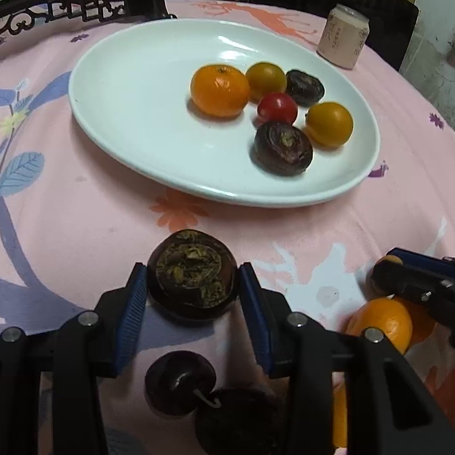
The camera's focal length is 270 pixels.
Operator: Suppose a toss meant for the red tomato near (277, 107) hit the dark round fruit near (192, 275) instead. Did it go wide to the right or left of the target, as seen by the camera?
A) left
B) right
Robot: A
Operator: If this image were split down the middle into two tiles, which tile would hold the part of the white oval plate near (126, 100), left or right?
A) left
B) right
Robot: A
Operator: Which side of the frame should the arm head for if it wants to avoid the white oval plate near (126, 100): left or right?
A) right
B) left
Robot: A
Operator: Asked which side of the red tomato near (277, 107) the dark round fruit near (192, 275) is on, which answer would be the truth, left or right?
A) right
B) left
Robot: B
